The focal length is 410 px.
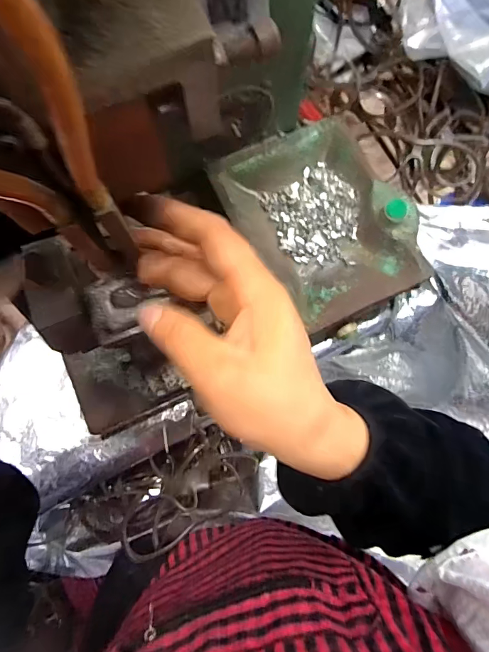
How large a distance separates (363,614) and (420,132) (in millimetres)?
482

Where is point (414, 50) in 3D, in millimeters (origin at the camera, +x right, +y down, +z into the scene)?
(179, -289, 428)

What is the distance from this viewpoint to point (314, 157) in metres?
0.429

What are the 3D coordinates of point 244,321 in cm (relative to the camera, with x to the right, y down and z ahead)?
(0.0, -0.2, 19.0)

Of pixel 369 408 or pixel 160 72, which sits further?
pixel 369 408

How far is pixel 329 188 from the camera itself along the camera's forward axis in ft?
1.378

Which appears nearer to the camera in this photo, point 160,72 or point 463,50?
point 160,72

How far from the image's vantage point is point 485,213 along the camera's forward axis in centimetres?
48.1

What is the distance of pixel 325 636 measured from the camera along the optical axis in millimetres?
233

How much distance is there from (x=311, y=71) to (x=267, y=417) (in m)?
0.471

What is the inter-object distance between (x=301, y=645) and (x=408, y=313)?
0.337 metres

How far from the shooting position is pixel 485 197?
504mm

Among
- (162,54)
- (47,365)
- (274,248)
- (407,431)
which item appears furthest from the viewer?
(47,365)

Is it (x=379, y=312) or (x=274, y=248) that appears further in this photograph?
(x=379, y=312)

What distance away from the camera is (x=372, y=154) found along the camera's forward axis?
53.3 centimetres

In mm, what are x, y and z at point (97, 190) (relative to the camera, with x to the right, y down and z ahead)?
(-56, -52, 154)

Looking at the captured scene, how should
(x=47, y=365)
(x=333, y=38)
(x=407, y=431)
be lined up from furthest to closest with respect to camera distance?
(x=333, y=38) → (x=47, y=365) → (x=407, y=431)

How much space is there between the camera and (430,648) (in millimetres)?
237

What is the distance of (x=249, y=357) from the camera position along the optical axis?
7.12 inches

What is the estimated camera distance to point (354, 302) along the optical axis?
0.388 metres

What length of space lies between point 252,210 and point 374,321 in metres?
0.184

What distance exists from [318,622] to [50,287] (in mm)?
264

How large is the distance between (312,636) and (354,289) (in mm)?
276
